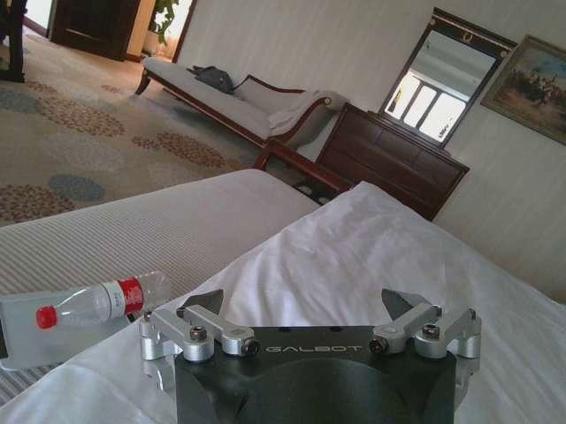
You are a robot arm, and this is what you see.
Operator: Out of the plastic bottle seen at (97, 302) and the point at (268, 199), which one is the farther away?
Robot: the point at (268, 199)
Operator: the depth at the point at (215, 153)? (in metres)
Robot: roughly 3.02 meters
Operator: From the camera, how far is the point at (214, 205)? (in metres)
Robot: roughly 1.17 meters
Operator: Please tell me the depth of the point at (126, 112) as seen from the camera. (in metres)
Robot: roughly 2.88 meters
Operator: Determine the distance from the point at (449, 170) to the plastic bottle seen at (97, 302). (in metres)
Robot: roughly 2.91 meters
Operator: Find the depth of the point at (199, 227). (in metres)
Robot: roughly 1.00 meters
